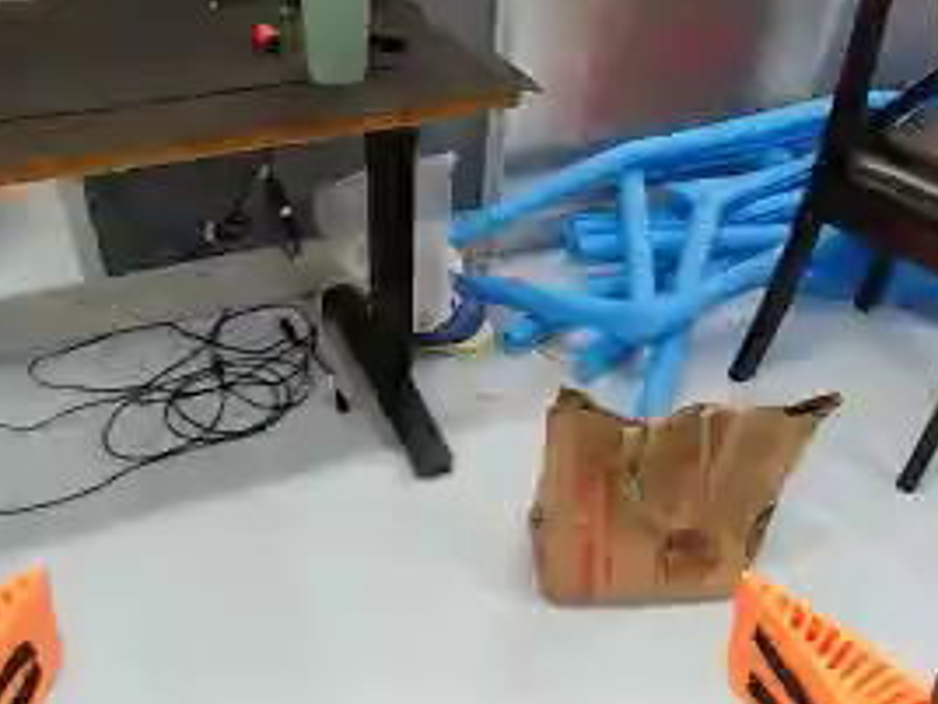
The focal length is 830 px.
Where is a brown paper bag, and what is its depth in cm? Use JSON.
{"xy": [638, 516], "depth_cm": 114.2}
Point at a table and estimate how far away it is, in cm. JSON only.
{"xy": [89, 75], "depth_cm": 103.0}
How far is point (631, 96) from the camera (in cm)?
185.8
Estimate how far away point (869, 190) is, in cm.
130.3
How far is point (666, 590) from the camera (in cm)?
120.8
